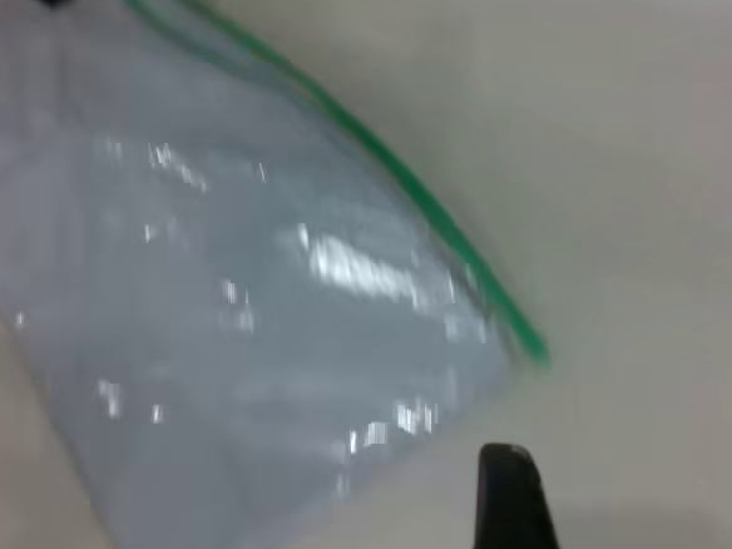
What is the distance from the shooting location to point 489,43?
0.436 meters

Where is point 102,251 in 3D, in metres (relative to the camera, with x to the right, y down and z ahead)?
(-0.152, -0.013, 0.442)

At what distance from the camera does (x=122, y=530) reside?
39.1 centimetres

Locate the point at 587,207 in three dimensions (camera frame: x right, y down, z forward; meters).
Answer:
(0.115, -0.035, 0.400)

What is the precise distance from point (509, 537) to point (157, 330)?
0.350m

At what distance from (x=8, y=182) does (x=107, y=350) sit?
129 millimetres

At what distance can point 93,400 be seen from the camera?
41.5 centimetres

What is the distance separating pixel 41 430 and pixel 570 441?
0.912 ft

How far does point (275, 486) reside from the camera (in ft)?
1.261

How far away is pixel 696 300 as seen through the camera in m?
0.374

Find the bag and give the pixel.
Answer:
(247, 308)

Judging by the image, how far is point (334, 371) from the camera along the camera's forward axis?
39.2 cm

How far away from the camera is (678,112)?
0.408 meters

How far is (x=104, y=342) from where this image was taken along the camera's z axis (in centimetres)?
42.3

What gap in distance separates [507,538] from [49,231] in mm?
414
